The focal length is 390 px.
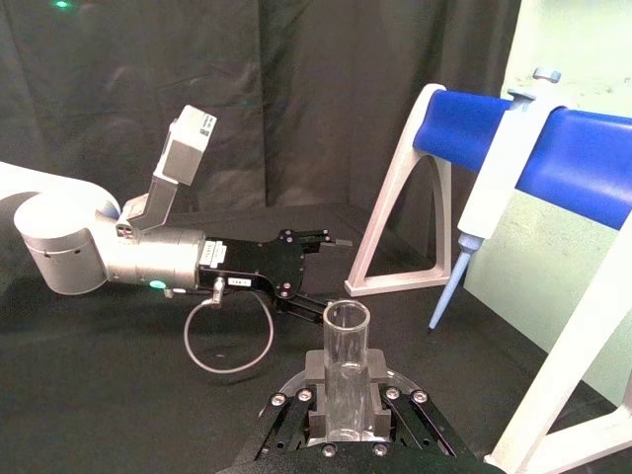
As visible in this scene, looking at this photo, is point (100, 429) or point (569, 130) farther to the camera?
point (100, 429)

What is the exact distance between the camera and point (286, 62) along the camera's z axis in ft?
2.36

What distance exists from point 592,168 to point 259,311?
366mm

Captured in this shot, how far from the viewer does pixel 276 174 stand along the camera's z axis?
31.77 inches

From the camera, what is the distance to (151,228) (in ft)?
1.06

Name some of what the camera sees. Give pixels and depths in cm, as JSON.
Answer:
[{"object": "tube", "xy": [346, 373], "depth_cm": 13.6}]

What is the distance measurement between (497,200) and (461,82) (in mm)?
573

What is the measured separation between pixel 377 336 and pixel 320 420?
0.35 metres

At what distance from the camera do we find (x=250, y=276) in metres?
0.36

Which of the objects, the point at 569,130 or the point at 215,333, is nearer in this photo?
the point at 569,130

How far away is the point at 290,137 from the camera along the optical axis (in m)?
0.78

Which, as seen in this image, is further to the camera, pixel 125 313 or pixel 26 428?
pixel 125 313

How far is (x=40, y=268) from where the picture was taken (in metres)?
0.34

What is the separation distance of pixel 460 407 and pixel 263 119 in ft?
1.93

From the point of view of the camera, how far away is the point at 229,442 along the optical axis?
1.052 feet

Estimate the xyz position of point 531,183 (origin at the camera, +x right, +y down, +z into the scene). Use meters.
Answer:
(0.174, -0.044, 0.310)

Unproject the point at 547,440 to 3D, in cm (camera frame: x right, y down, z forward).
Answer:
(19.5, 17.1, 32.4)

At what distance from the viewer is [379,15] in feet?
2.36
